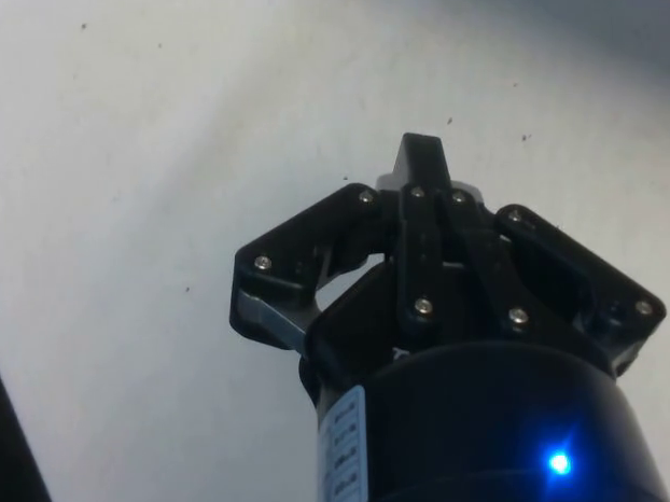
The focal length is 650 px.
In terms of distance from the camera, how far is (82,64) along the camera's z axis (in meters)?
0.423

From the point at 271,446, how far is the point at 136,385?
0.360 ft

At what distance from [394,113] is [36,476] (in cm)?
39.8

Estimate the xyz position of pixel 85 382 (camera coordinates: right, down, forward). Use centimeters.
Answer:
(-18.6, 9.8, 48.9)

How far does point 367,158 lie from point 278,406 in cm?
19.0

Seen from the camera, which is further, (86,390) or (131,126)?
(86,390)

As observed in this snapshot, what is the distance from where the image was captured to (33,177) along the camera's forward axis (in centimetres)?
45.0

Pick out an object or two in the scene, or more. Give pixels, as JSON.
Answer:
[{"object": "single black point", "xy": [423, 162]}]

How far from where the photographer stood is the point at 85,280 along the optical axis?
1.529 ft

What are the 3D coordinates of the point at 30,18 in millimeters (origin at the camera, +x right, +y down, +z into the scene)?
(-193, -147, 421)

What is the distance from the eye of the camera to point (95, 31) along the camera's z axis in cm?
41.6

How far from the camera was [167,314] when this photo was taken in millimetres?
463

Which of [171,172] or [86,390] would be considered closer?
[171,172]

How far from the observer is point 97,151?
1.436 feet

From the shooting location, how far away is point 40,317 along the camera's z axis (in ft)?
1.575

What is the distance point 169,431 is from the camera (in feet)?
1.608

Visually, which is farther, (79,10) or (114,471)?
(114,471)

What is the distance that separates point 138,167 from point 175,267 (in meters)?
0.071
